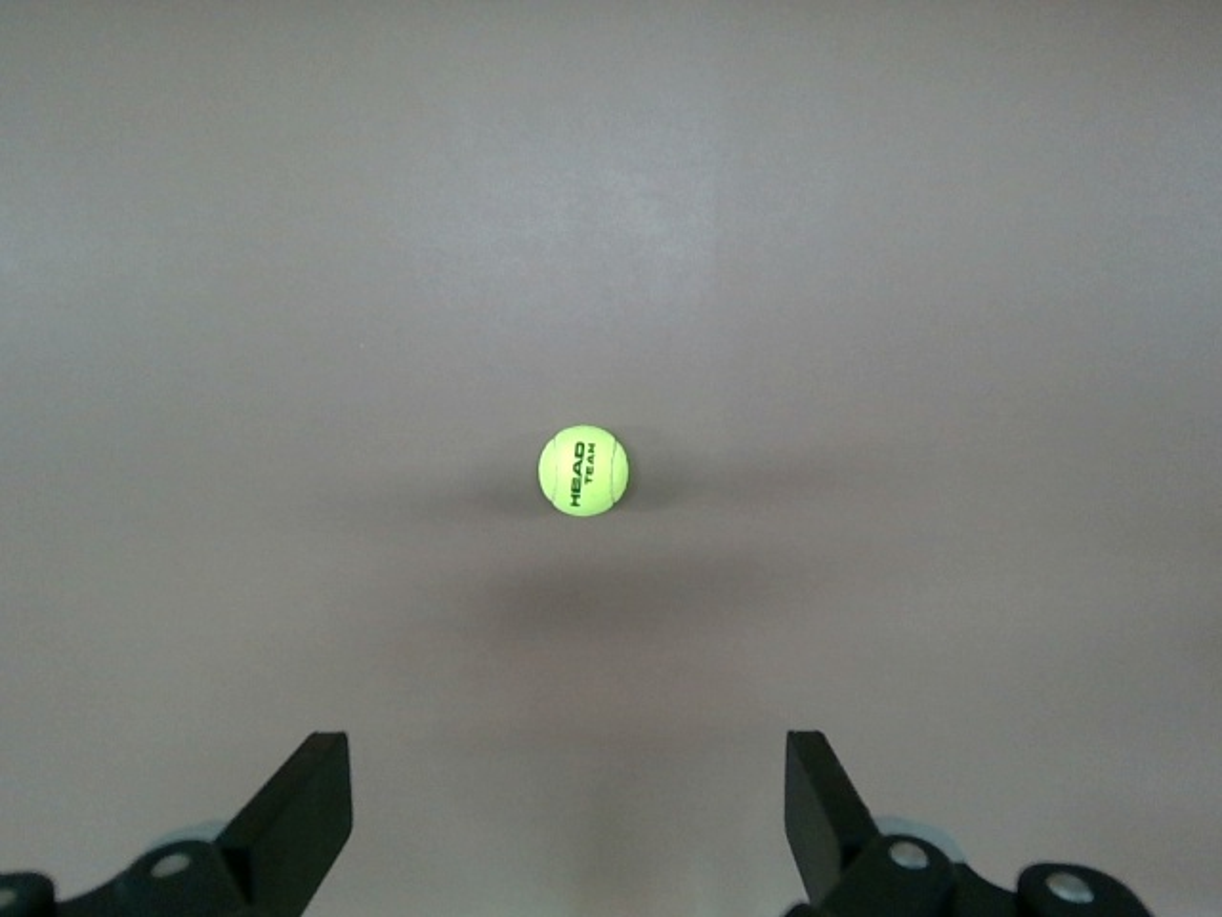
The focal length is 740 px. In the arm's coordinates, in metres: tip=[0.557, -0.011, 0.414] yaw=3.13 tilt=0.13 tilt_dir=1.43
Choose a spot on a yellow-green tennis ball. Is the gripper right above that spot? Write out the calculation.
Yellow-green tennis ball: at (583, 463)
Where the gripper would land: (610, 440)
Offset right in the image ≈ -0.019 m
Offset up in the image ≈ -0.013 m
Image right, in the arm's axes = (cos(yaw), sin(yaw)) = (cos(3.13), sin(3.13)) = (-1.000, 0.012)
Image up, in the arm's axes = (-sin(yaw), cos(yaw)) = (-0.012, -1.000)
Move = offset right × image right + offset up × image up = -0.019 × (-1.000, 0.012) + (-0.013) × (-0.012, -1.000) = (0.019, 0.013) m
Target = tip + move = (0.557, -0.011) + (0.019, 0.013) = (0.576, 0.002) m
Length of the move = √(0.019² + 0.013²) = 0.023 m
Lined up (within 0.02 m)? 0.023 ≥ 0.02, so no
